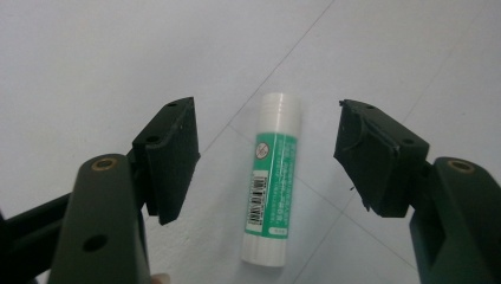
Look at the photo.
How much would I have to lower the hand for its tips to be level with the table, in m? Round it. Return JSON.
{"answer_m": 0.06}
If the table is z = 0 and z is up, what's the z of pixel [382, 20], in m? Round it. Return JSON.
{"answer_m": 0.00}
